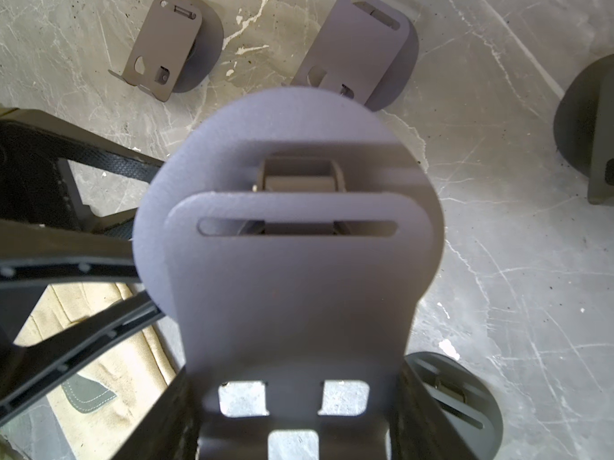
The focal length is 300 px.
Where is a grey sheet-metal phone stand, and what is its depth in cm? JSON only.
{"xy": [179, 40], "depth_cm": 26.2}
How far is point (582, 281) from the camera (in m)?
0.199
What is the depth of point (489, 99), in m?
0.218
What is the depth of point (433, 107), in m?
0.227
